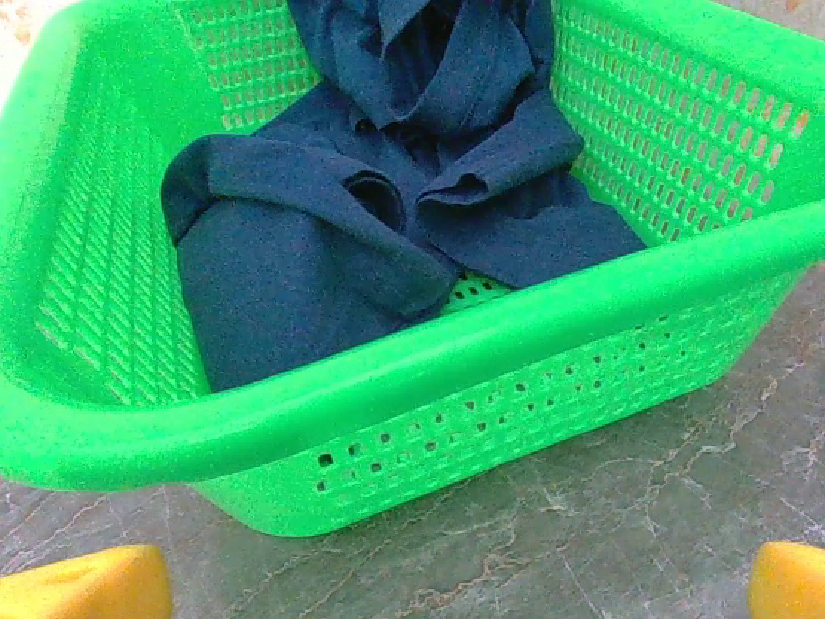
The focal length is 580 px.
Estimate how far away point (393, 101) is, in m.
0.299
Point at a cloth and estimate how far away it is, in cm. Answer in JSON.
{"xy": [326, 229], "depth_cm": 20.4}
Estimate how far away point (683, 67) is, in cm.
22.5
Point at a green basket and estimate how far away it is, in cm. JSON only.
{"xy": [726, 122], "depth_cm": 21.1}
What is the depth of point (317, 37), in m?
0.351
